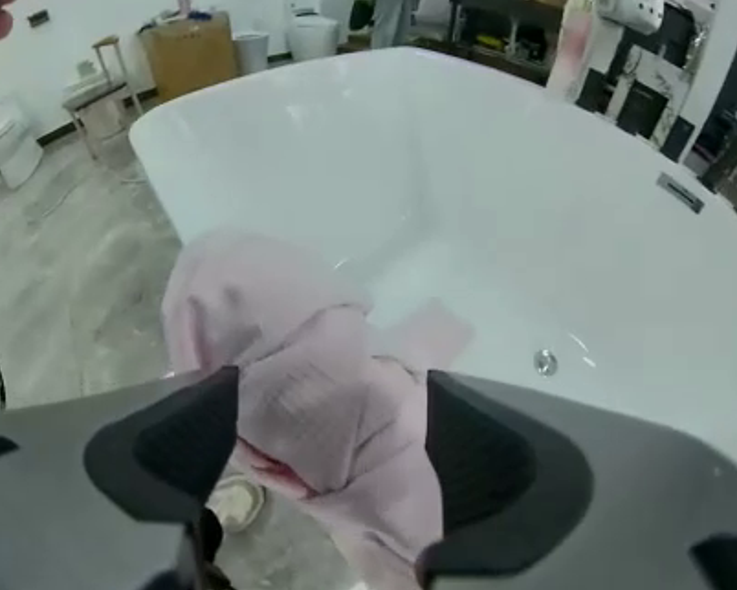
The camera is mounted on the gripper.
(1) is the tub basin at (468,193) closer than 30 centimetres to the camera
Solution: no
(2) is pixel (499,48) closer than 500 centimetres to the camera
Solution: yes
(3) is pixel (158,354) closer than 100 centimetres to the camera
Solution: yes
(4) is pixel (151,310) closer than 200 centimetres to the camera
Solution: yes
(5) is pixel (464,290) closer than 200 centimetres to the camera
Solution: yes
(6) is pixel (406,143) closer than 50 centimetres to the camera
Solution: no
